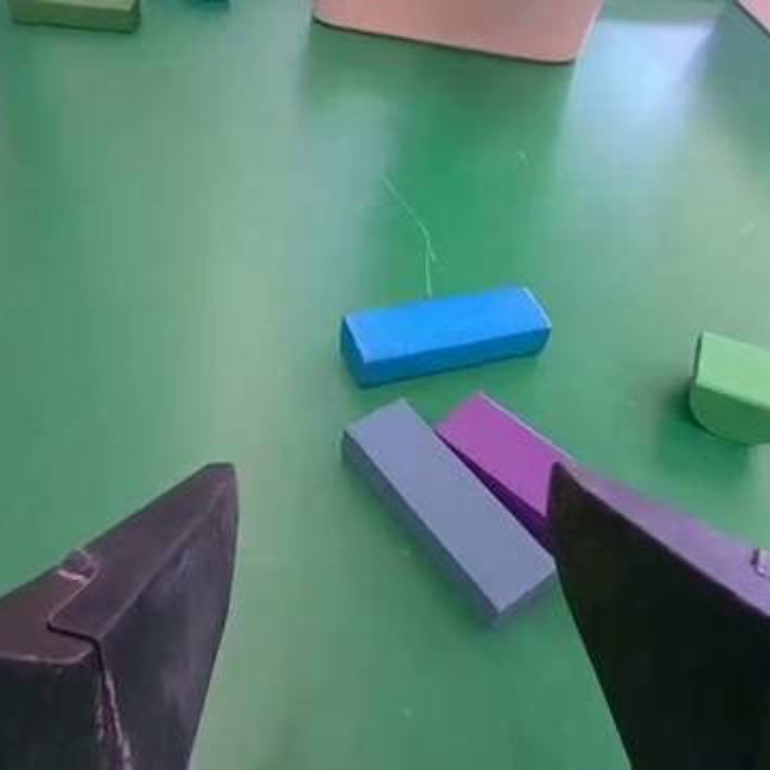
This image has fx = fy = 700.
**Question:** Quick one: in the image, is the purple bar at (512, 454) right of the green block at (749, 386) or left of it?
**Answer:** left

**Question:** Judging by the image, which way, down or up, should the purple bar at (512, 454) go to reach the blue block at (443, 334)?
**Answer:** up

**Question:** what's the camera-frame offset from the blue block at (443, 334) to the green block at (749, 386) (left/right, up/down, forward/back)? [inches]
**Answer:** right: 4.0 inches, then down: 0.7 inches, then back: 0.6 inches

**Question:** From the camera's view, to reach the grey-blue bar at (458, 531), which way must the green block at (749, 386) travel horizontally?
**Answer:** left

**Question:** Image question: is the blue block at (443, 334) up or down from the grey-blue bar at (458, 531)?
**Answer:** up

